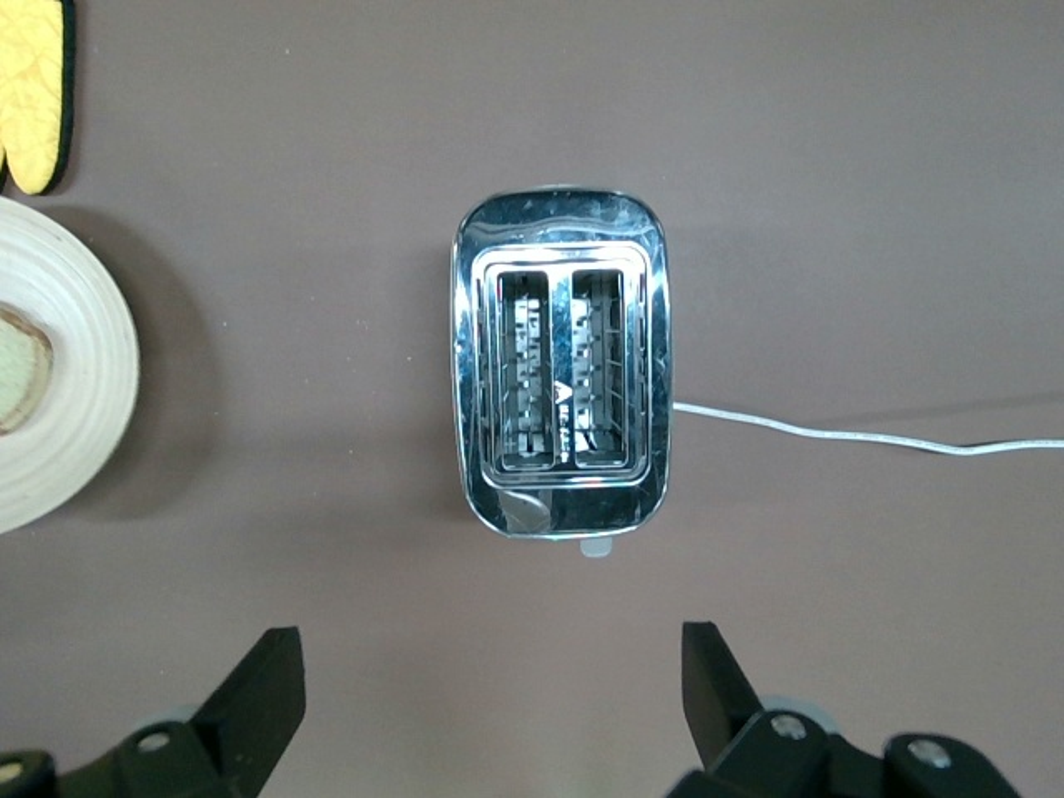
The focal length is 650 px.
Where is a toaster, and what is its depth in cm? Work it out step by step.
Location: (559, 364)
Opposite edges: (561, 188), (561, 537)
Apparent size = 537 − 188 = 349 px
Real size ≈ 24.1 cm
Depth = focal length × real size / apparent size = 650 × 24.1 / 349 = 44.9 cm
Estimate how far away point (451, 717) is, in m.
0.653
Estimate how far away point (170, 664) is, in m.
0.649
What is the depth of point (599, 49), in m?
0.592
